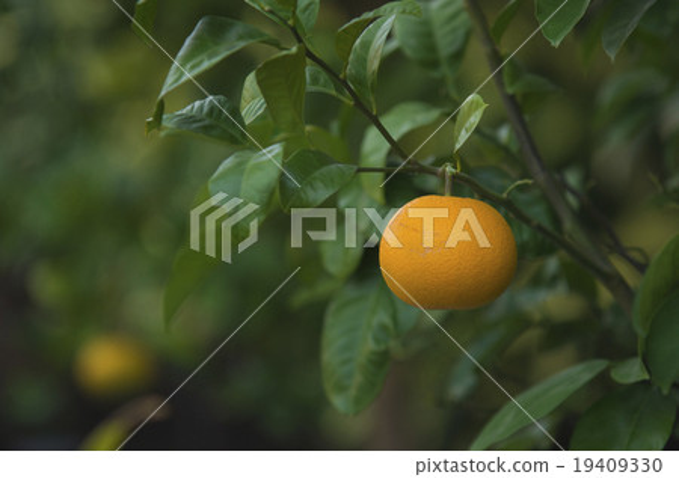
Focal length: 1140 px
Report the depth value at the green leaf at (x=537, y=401). (in meters) Format: JSON
Answer:
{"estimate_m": 0.640}
Report the depth value at the orange fruit at (x=447, y=254). (in meters) Format: JSON
Answer:
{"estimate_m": 0.546}
Report the depth value at the point at (x=626, y=97). (in meters) Format: JSON
Answer:
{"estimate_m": 0.903}
Report the depth value at the point at (x=581, y=281). (in meters) Format: JSON
Answer:
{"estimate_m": 0.785}
